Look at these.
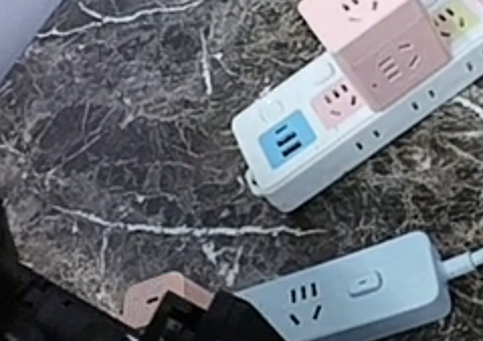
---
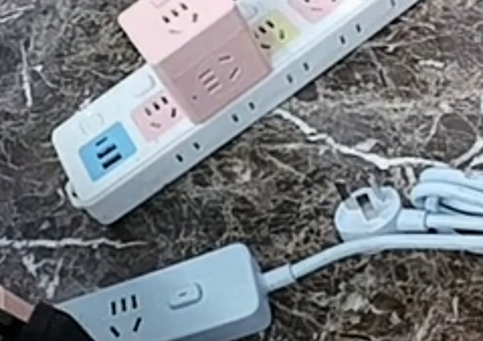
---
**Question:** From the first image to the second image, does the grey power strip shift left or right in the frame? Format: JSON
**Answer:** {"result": "left"}

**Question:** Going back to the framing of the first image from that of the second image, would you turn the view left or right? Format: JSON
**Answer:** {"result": "left"}

